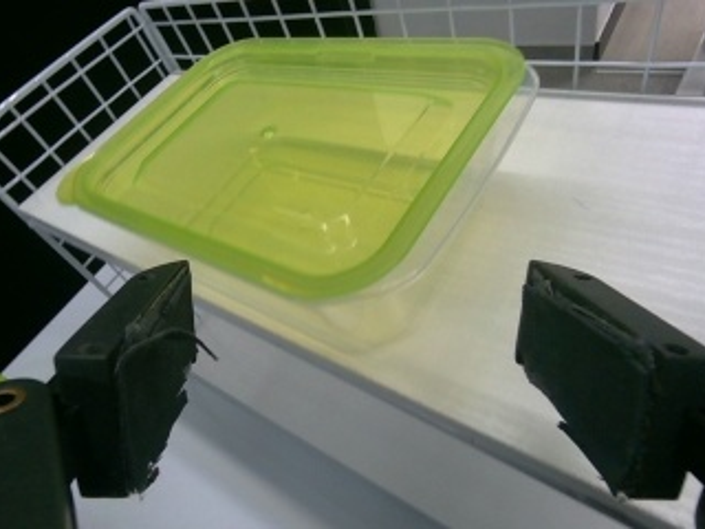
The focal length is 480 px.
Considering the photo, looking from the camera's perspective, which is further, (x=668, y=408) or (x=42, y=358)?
(x=42, y=358)

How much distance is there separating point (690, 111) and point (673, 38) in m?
1.699

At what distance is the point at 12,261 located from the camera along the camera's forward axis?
2.831 ft

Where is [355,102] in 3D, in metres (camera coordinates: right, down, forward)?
(0.001, -0.064, 0.189)

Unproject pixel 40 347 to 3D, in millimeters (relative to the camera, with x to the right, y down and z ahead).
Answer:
(-346, 92, 502)

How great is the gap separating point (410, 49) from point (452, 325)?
100 mm

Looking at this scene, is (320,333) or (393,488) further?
(393,488)

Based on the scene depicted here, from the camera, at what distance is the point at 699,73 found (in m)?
1.345

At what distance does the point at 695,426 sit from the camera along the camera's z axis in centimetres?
7.0

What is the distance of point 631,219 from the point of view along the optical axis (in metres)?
0.160

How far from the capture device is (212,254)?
12.9 cm

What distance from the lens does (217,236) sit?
13.2 cm

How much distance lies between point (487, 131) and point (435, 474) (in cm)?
24.0

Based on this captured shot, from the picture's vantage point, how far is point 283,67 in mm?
212

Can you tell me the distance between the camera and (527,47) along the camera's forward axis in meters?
1.624

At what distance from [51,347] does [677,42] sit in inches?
70.91

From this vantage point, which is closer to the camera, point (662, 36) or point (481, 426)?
point (481, 426)
